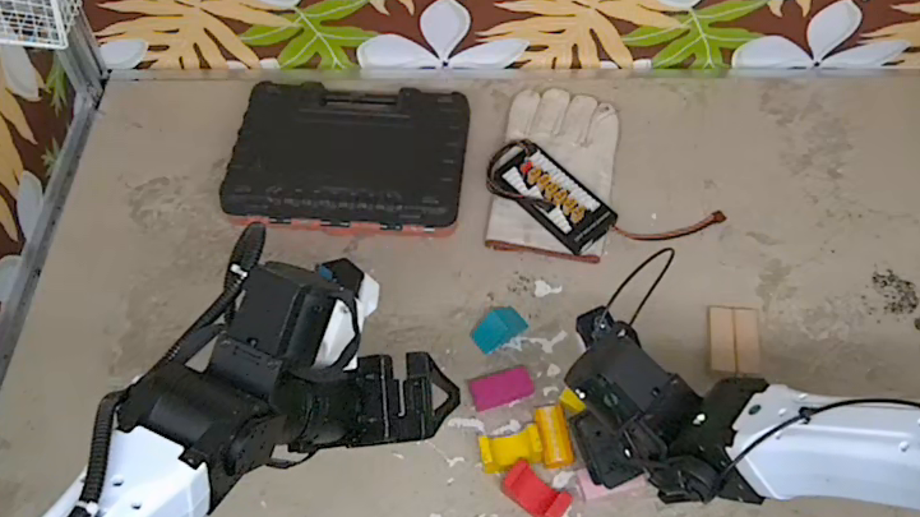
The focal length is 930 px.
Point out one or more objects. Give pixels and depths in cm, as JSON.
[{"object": "red arch wood block", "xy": [521, 483], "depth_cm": 87.3}, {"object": "yellow cylinder wood block", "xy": [494, 451], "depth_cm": 89.0}, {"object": "white work glove", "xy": [579, 134], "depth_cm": 115.1}, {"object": "black plastic tool case", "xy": [314, 156], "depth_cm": 109.1}, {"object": "magenta wood block", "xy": [512, 384], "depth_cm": 95.3}]
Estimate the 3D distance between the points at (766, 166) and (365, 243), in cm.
49.3
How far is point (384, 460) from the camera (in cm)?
90.4
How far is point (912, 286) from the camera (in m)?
1.03
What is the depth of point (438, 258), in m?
1.05
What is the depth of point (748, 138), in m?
1.17
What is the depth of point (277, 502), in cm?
88.6
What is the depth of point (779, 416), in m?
0.62
